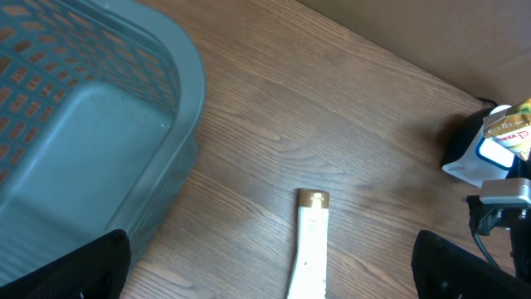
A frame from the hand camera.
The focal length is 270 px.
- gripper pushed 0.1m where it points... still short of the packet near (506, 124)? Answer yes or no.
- yes
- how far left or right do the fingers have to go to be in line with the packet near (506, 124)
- It comes to 29.6cm right.
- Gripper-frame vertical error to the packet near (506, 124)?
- The gripper should go 4.4cm down.
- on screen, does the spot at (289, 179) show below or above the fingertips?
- The spot at (289, 179) appears above the fingertips in the picture.
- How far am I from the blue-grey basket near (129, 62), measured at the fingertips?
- About 27.1cm.
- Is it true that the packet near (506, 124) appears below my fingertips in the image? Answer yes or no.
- No.
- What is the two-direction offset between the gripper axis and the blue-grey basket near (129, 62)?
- Go 14.6cm left and 3.1cm up.
